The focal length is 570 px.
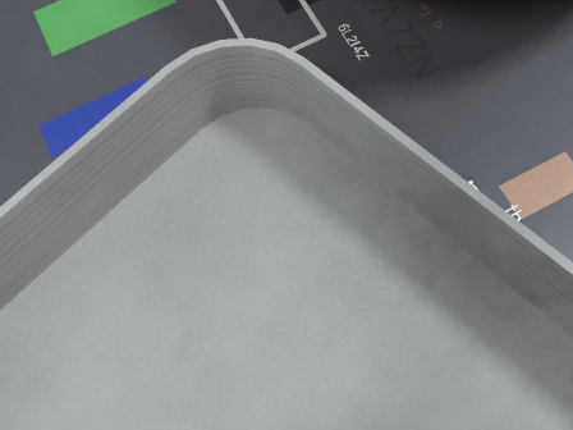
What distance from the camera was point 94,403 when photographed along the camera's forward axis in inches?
5.67

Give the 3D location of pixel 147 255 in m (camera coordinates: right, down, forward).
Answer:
(-0.037, 0.011, 0.158)

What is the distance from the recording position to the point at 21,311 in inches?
6.13

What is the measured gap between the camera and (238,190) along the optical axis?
162mm

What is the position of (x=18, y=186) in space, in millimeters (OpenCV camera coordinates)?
(-78, -8, 174)

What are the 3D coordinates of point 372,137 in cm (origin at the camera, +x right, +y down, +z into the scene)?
(2.2, -1.9, 14.0)

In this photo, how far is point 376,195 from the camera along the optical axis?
0.157 m

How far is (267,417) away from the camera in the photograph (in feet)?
0.452

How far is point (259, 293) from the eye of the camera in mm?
150

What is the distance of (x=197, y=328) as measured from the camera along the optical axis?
0.487ft

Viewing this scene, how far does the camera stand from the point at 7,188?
0.572ft

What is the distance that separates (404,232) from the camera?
152mm
